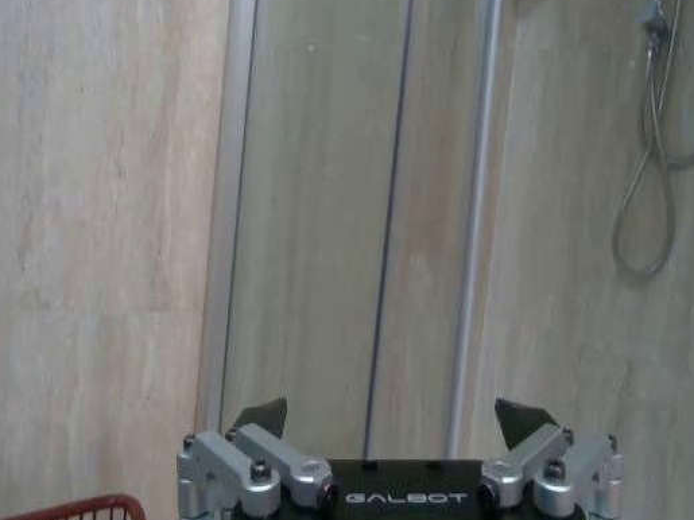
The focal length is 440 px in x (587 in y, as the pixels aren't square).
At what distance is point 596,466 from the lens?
0.14 meters

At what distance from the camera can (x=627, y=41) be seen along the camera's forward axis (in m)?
1.03

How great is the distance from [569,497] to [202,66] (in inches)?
28.29

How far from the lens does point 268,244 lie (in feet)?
2.17

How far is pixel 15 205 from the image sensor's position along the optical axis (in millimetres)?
586

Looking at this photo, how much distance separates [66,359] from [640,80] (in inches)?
48.54

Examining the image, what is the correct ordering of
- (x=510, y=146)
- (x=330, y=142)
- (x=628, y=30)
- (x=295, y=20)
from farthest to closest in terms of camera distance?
(x=510, y=146), (x=628, y=30), (x=295, y=20), (x=330, y=142)

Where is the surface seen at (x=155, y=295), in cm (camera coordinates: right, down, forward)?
(-29.9, 4.2, 69.9)

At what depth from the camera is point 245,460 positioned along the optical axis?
136 millimetres

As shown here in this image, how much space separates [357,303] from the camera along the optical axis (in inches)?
19.56

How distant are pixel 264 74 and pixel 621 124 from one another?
864 millimetres

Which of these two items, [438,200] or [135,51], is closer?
[438,200]

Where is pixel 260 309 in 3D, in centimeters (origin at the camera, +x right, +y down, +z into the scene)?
(-12.8, 5.5, 66.3)

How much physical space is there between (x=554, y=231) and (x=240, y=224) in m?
0.83

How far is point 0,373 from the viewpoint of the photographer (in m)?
0.59

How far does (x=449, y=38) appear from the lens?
1.446 feet

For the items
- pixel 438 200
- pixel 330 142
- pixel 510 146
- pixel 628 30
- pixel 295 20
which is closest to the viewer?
pixel 438 200

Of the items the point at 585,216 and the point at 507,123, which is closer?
the point at 585,216

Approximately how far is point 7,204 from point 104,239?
113mm

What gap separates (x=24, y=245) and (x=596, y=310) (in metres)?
1.13

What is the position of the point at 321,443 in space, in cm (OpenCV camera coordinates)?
(-3.0, 16.8, 53.4)

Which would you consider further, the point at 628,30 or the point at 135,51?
the point at 628,30

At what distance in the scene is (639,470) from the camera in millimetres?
949
